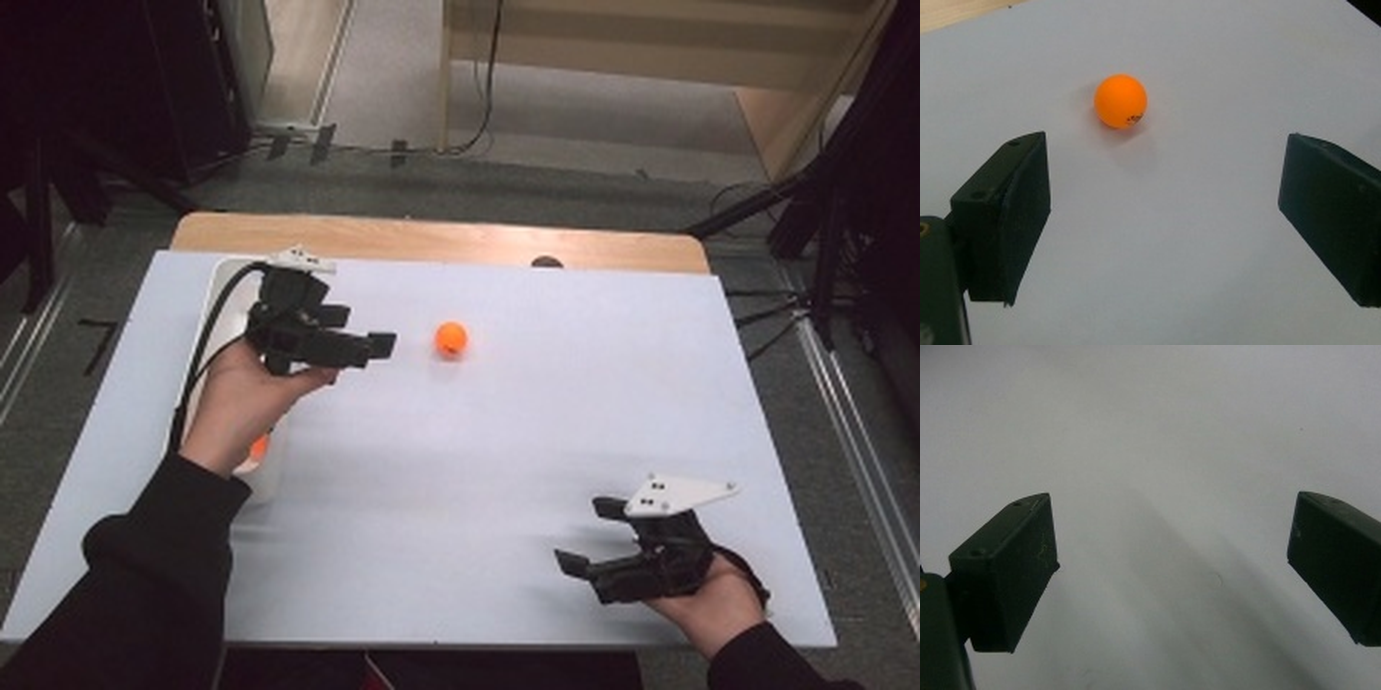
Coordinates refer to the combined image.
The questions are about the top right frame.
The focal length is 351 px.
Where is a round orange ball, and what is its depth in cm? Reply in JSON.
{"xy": [1122, 102], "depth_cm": 25.2}
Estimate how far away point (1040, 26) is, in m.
0.31
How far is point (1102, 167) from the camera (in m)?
0.26
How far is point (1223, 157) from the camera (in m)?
0.29
